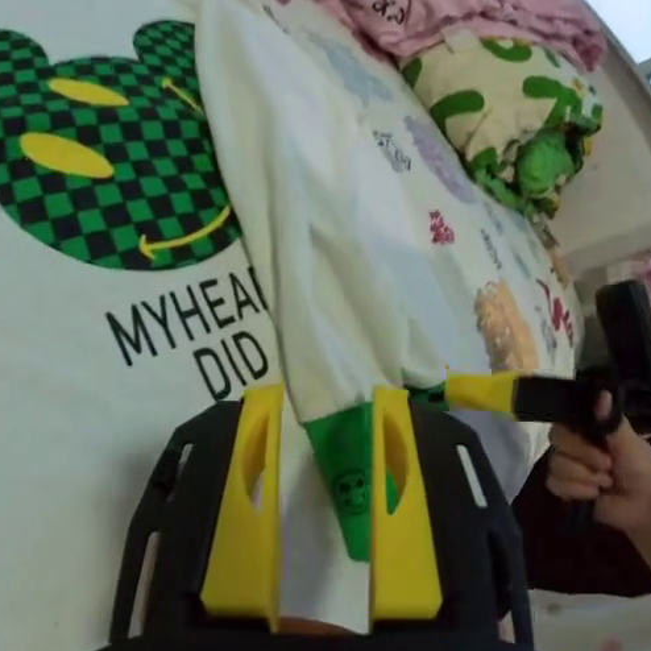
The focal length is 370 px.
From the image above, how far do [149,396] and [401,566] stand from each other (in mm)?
165

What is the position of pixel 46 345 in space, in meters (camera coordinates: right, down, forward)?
(-0.141, 0.006, 0.157)

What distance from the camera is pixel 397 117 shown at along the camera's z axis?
2.016ft

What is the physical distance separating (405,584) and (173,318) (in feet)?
0.637

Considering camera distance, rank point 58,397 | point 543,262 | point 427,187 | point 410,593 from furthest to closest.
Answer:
point 543,262 → point 427,187 → point 58,397 → point 410,593

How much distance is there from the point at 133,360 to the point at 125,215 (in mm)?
96

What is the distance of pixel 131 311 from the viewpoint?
195 mm

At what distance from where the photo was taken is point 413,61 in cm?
76.0

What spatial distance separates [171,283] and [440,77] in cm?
84.0

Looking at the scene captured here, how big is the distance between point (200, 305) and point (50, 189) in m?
0.123

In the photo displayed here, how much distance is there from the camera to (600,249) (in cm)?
125.6

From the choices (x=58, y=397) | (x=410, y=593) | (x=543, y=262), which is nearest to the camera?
(x=410, y=593)

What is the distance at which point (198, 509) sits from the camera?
7.3 centimetres

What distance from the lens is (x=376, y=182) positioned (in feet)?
1.473

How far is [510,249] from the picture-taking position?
2.624ft

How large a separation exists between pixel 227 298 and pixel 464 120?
0.769 meters

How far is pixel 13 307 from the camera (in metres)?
0.152

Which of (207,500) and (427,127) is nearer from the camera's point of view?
(207,500)

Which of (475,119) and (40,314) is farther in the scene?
(475,119)

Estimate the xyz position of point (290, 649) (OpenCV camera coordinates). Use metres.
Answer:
(-0.006, 0.048, 0.042)

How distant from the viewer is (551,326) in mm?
816

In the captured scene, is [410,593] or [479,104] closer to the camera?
[410,593]

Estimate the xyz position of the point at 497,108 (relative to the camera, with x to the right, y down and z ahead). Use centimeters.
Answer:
(37.7, -49.7, 71.4)
